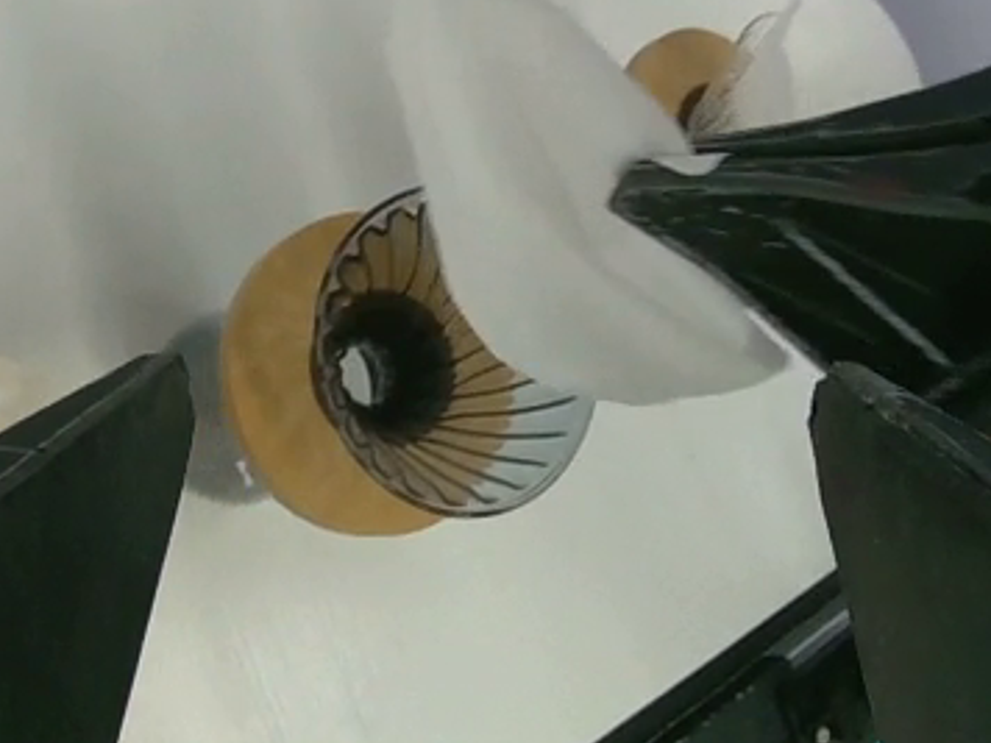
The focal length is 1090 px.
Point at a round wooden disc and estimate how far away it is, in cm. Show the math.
Pixel: (290, 443)
Endpoints: (274, 249), (350, 534)
Apparent span = sqrt((350 - 274)^2 + (534 - 249)^2) = 295 px
True span ≈ 10.4 cm
Distance = focal length * true span / apparent span = 1090 * 10.4 / 295 = 38.4 cm
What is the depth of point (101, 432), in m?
0.12
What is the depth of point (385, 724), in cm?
52.1
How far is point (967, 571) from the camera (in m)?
0.10
